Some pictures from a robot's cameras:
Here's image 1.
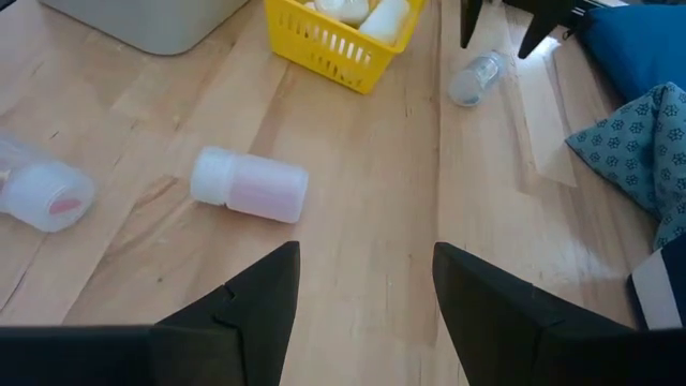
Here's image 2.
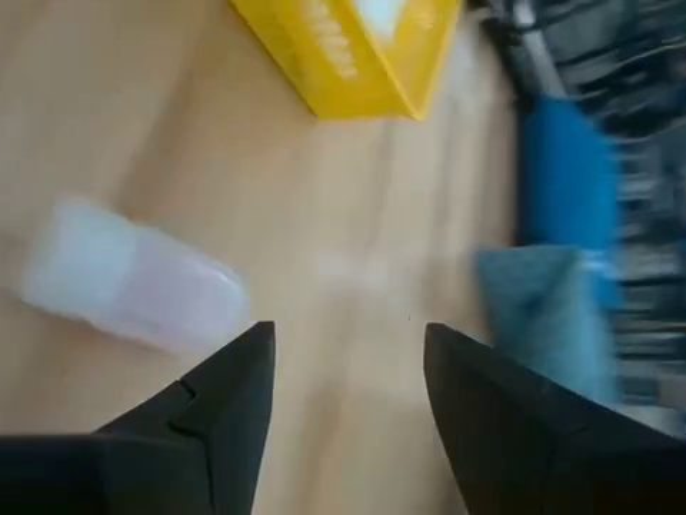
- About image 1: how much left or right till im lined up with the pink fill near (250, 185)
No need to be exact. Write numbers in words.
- Six centimetres left.
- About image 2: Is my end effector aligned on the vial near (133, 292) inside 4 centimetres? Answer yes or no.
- No.
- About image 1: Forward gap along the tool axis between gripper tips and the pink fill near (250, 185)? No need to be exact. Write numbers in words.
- Eight centimetres.
